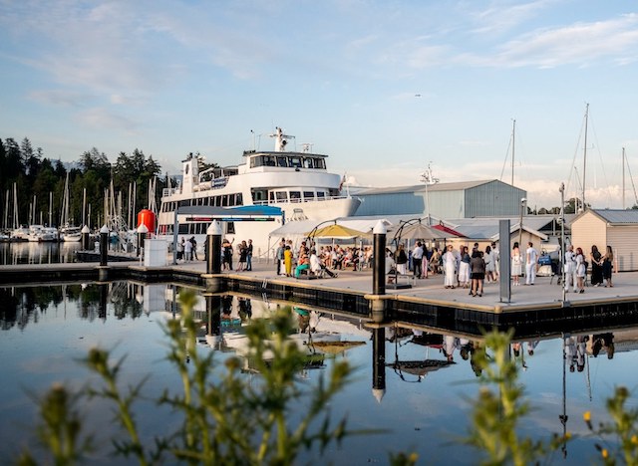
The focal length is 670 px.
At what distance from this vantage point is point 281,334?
11.9 ft

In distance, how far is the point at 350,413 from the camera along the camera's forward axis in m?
10.3

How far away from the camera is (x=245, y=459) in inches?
155

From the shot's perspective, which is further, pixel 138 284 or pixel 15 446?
pixel 138 284

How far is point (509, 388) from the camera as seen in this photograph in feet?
12.0

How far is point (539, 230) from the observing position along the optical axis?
32438mm

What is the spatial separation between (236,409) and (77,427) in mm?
1184

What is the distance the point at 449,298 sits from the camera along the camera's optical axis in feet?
62.9

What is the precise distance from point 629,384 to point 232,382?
10269mm

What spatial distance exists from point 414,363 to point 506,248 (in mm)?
5040

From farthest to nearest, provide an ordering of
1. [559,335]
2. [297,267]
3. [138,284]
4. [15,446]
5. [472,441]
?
[138,284] → [297,267] → [559,335] → [15,446] → [472,441]

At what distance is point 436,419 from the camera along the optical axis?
10.1 m

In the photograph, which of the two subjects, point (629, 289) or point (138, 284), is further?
point (138, 284)

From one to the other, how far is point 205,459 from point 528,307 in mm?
14765

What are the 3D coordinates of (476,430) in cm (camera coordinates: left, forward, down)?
(-83, 355, 104)

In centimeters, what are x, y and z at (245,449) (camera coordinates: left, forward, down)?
(41, 373, 120)

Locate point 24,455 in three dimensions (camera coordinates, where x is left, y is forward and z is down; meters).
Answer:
(1.29, 2.94, 0.97)

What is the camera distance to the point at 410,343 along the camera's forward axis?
1633 cm

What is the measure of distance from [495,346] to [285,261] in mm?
24117

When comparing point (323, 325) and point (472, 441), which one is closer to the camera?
point (472, 441)

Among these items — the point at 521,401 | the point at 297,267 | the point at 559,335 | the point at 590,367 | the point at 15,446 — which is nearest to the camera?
the point at 15,446

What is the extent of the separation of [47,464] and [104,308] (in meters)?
16.0

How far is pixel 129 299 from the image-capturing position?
26234 mm
